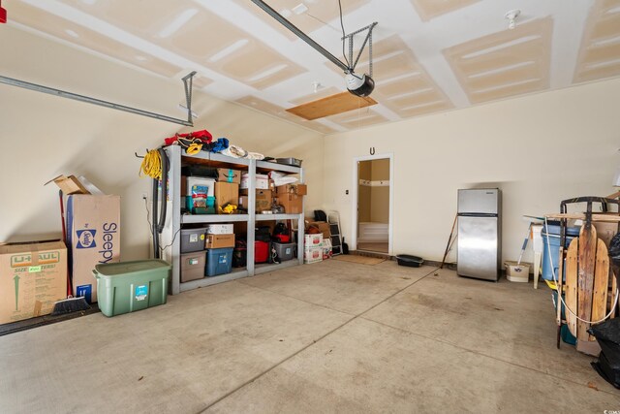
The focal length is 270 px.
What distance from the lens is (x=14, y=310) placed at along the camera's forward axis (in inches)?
102

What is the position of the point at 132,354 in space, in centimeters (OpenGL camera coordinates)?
(-139, -115, -211)

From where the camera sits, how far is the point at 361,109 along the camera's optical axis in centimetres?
520

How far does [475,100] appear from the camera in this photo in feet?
15.4

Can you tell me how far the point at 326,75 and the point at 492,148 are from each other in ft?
10.8

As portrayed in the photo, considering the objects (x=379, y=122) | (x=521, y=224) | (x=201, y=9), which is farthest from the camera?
(x=379, y=122)

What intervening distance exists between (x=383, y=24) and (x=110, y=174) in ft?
12.7

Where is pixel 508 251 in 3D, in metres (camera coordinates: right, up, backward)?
(3.47, -0.78, -4.71)

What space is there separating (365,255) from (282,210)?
253cm

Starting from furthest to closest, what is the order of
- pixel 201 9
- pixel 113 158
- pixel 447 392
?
pixel 113 158 > pixel 201 9 > pixel 447 392

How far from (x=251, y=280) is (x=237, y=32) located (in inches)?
130

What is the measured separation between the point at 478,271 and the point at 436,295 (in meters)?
1.36

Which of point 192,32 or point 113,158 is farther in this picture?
point 113,158

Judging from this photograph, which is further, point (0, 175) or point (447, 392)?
point (0, 175)

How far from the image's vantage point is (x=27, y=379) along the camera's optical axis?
1.79m

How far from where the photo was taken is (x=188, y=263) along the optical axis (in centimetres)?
373

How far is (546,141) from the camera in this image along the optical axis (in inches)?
173

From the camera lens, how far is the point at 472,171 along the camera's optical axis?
199 inches

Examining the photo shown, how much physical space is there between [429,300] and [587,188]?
3.16 metres

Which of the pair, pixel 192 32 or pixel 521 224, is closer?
pixel 192 32

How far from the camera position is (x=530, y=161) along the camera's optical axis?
178 inches

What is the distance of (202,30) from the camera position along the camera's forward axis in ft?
9.57

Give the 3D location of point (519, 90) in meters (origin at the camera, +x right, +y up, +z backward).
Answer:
(3.34, 1.85, -4.29)
